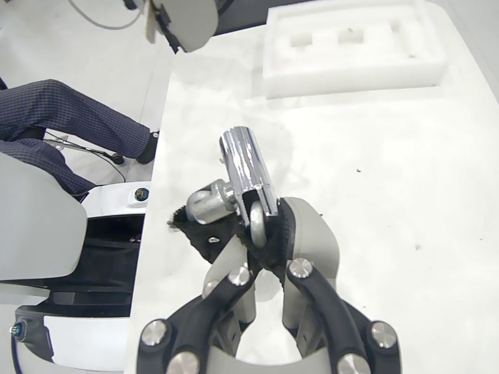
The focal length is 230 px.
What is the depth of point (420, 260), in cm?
28.3
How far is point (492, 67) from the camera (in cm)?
102.7
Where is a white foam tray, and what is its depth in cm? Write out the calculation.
Pixel: (352, 45)
Opposite edges: (264, 50), (437, 37)
Size in pixels = √((437 − 264)² + (50 − 37)²) = 173 px
Physical size ≈ 29.7 cm
Depth = focal length × physical size ÷ size in pixels = 230 × 29.7 ÷ 173 = 39.5 cm
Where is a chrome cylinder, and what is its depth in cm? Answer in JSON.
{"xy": [245, 165], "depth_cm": 9.6}
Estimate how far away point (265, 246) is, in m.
0.098
